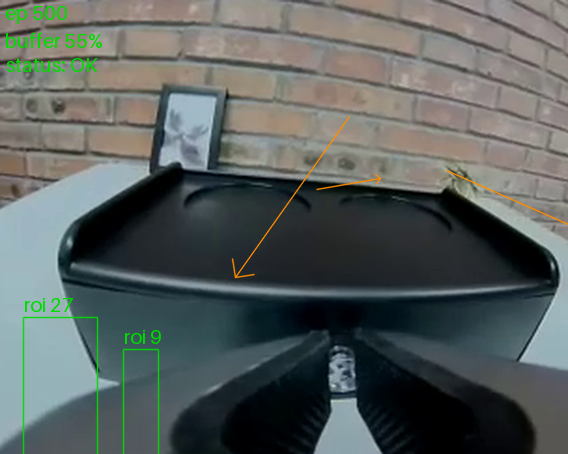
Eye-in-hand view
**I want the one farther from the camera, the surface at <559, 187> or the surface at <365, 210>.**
the surface at <559, 187>

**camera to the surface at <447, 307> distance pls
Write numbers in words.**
twelve centimetres

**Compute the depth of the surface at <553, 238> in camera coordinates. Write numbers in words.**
thirty-three centimetres

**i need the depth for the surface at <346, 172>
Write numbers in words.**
fifty centimetres

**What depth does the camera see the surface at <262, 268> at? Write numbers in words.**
thirteen centimetres

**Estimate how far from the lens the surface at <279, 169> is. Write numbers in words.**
fifty centimetres

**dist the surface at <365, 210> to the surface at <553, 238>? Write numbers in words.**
thirty-nine centimetres

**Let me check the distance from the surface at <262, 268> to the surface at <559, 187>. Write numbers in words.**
seventy-eight centimetres

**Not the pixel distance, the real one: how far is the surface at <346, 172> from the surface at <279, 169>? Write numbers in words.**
twelve centimetres

